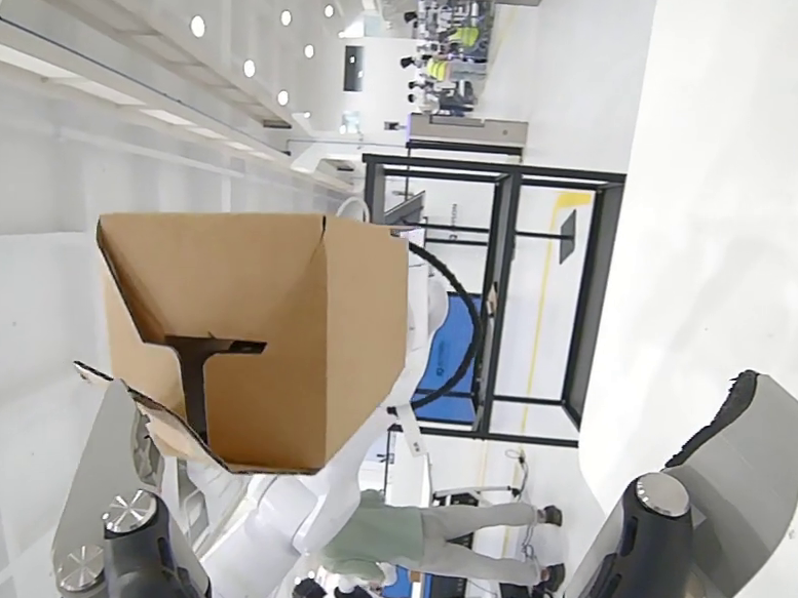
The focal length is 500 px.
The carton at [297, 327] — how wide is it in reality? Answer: 114 millimeters.
